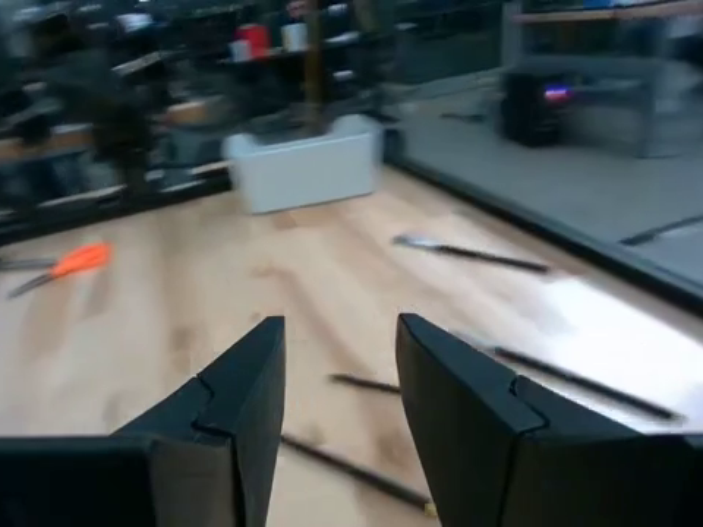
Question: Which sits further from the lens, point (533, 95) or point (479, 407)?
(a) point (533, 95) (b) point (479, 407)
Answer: (a) point (533, 95)

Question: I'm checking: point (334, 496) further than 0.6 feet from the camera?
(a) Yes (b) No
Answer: (a) Yes

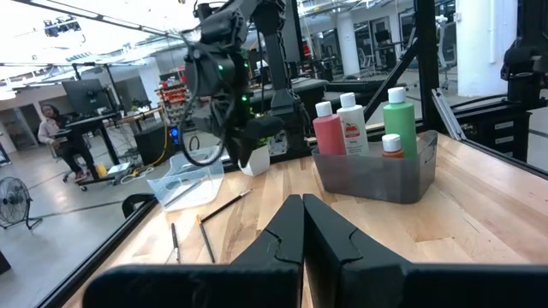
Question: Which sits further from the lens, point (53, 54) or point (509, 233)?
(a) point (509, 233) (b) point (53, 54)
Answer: (b) point (53, 54)

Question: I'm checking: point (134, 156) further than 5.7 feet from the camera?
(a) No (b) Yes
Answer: (b) Yes

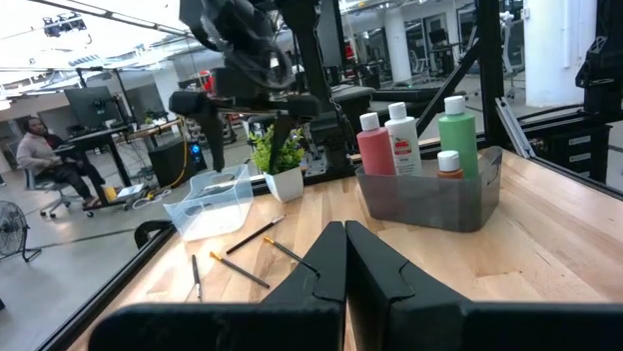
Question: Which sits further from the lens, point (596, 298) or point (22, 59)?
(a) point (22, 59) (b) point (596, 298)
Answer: (a) point (22, 59)

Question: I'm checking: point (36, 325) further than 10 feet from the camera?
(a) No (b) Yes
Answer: (a) No

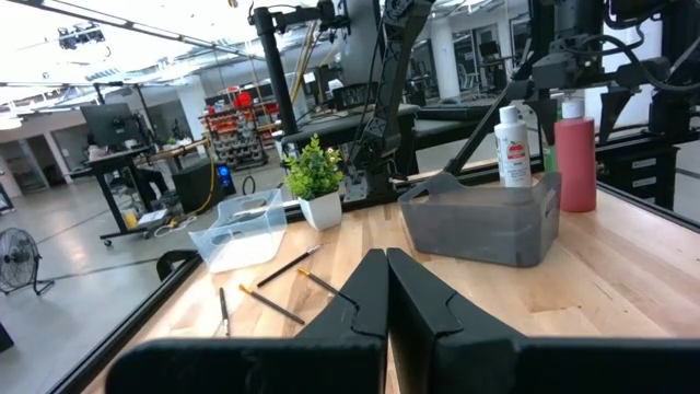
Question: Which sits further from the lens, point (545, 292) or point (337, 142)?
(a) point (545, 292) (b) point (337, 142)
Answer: (b) point (337, 142)

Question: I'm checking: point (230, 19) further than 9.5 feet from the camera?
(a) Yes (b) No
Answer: (a) Yes

